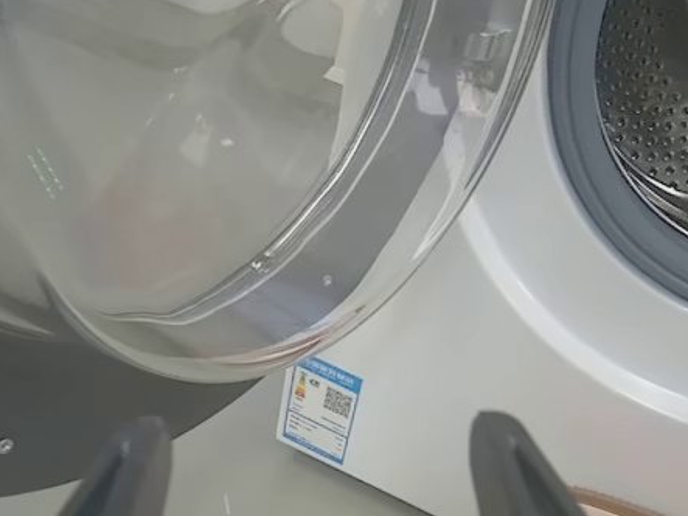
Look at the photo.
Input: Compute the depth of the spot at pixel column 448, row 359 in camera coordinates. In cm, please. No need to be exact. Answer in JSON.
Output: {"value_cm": 62}
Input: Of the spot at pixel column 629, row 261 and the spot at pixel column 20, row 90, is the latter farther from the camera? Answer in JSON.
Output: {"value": false}
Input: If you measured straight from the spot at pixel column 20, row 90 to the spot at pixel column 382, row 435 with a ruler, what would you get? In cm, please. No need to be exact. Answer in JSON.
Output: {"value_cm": 51}
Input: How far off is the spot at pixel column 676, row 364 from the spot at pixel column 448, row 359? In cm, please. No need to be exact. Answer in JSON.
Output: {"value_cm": 17}
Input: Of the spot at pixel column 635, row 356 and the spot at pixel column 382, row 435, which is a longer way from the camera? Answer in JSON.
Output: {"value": "spot at pixel column 382, row 435"}
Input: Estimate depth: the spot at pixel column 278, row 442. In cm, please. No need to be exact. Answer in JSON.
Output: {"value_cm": 78}
